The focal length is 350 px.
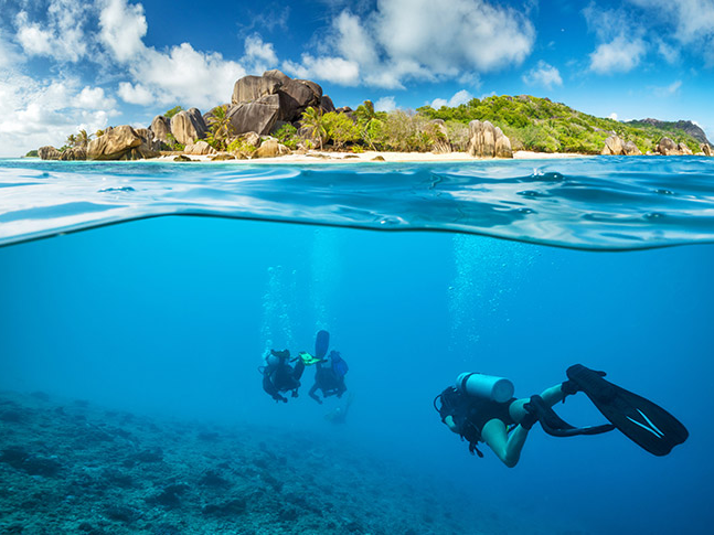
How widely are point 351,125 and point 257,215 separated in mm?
36619

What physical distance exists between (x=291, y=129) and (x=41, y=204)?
4424 cm

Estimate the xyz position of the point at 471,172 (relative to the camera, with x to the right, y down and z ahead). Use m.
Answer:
(3.23, -2.65, 9.60)

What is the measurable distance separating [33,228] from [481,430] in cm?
903

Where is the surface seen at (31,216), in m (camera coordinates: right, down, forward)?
(-6.05, -0.96, 7.09)

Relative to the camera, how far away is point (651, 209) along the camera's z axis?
262 inches

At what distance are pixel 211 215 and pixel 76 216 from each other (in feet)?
9.06

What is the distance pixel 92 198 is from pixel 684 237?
40.3 ft

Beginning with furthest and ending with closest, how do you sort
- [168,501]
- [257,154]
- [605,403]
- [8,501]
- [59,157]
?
[59,157], [257,154], [168,501], [8,501], [605,403]

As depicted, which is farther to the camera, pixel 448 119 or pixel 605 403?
pixel 448 119

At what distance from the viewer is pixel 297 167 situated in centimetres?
942

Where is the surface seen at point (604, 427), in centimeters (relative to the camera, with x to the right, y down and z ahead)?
(254, 163, 343)

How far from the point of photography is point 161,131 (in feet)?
156

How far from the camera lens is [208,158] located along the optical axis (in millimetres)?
31871

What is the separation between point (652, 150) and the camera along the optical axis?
61576 millimetres

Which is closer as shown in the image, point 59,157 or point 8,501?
point 8,501

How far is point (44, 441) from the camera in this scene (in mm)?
9040

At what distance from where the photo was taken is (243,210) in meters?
8.81

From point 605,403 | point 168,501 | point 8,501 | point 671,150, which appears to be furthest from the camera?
point 671,150

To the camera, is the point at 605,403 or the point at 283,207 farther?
the point at 283,207

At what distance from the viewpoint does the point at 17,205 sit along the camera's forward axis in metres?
7.17

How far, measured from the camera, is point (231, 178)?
32.3 feet

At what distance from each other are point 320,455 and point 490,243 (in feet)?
34.1
